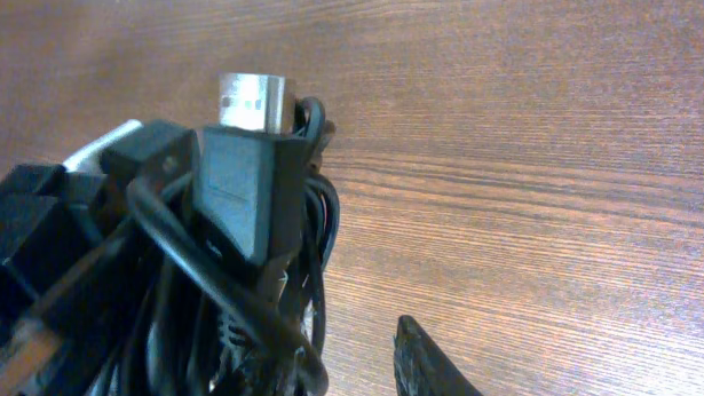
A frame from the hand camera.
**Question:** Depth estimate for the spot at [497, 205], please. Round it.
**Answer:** Approximately 10 in.

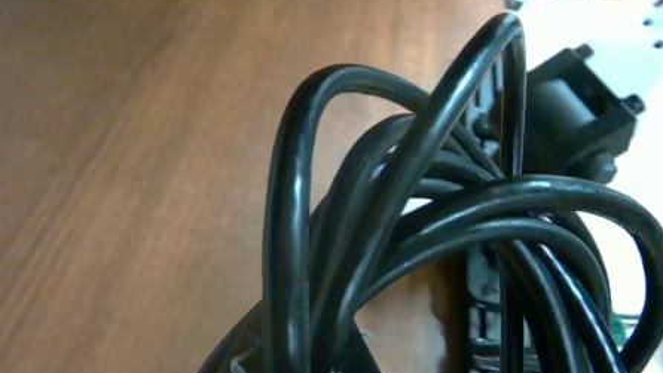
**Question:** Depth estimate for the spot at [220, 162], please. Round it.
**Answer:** Approximately 17 in.

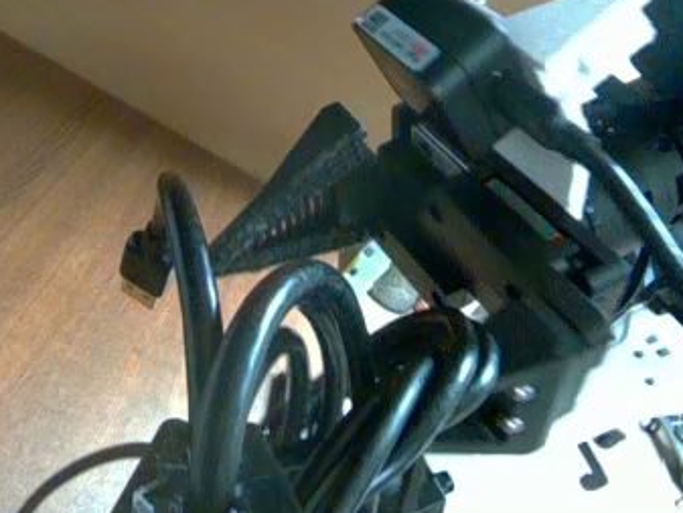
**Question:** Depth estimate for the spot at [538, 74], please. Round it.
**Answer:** Approximately 7 in.

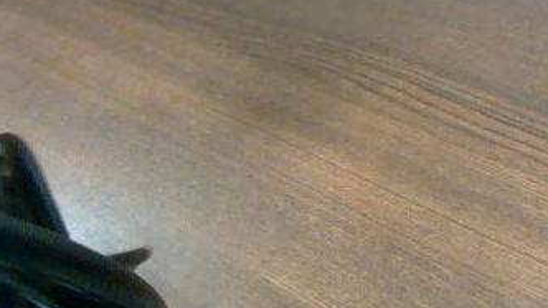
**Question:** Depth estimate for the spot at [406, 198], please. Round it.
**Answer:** Approximately 16 in.

